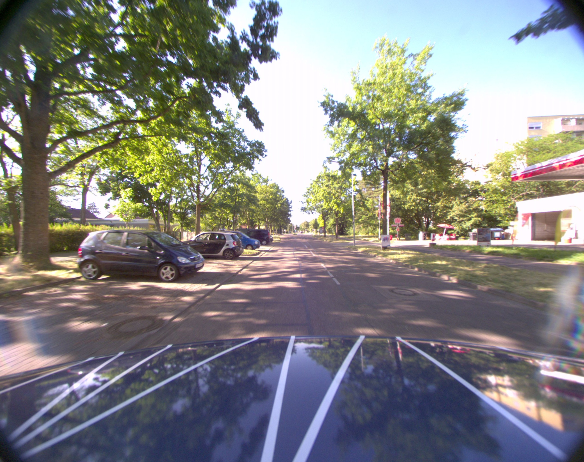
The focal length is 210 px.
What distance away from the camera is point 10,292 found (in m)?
5.21

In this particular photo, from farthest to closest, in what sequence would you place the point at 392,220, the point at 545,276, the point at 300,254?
the point at 392,220
the point at 300,254
the point at 545,276

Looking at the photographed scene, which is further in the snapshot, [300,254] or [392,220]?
[392,220]

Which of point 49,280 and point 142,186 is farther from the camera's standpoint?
point 142,186

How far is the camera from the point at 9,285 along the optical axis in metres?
5.72

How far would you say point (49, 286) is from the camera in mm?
5812

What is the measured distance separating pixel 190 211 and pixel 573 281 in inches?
1484

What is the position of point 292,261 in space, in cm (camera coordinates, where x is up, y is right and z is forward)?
(-147, -5, 1090)

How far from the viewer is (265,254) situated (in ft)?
49.8

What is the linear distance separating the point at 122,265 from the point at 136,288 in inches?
35.1

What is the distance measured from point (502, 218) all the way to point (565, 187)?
6754 mm

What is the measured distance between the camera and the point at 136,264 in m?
6.24

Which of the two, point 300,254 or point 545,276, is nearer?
point 545,276

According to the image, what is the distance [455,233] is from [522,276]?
24.6m

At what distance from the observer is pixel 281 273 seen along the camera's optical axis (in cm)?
802

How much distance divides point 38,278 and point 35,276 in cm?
80

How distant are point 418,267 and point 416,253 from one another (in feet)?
16.1

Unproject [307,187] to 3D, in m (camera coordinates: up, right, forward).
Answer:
(10.95, 3.34, 49.05)

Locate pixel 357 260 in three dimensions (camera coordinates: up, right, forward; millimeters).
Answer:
(-1518, 3669, 11630)

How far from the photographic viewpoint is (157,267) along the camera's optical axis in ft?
20.5

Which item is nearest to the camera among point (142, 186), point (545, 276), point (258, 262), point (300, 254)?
point (545, 276)

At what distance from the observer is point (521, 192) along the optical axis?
2731 cm

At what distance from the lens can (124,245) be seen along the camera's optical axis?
6374 millimetres
